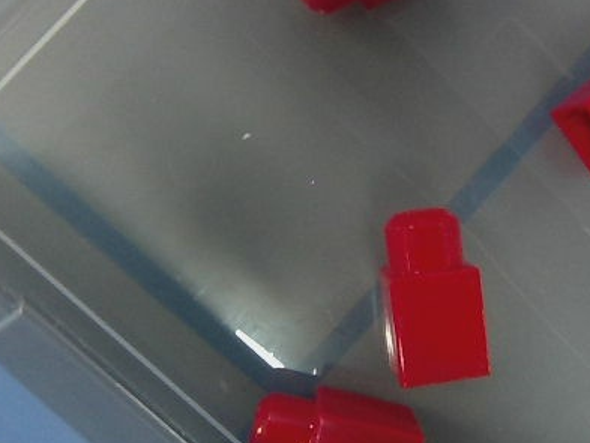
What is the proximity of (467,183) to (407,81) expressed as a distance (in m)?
0.04

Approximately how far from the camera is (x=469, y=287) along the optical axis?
220mm

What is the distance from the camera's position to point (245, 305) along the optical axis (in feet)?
0.85

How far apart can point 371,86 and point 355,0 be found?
0.03 meters

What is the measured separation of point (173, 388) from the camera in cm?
26.0

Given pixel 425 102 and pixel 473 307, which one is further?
pixel 425 102

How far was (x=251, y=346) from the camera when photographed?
0.26 m

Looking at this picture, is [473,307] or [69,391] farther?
[69,391]

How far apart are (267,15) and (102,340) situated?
0.429 ft

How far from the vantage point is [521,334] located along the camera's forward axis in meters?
0.26

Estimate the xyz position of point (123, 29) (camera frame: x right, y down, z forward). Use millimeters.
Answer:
(-58, -66, 252)

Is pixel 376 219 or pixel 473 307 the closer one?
pixel 473 307

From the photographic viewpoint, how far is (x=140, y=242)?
257 millimetres

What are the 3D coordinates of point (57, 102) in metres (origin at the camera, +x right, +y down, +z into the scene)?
(-0.081, -0.041, 0.254)

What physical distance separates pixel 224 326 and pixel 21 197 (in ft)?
0.27

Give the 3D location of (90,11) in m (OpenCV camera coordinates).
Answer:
(-0.069, -0.072, 0.252)

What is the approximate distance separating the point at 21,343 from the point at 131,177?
6.7cm

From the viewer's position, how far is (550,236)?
257 mm

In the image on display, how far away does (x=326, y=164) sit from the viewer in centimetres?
25.5

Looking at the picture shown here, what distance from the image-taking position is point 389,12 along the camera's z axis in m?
0.25

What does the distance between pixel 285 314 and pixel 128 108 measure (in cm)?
9.2
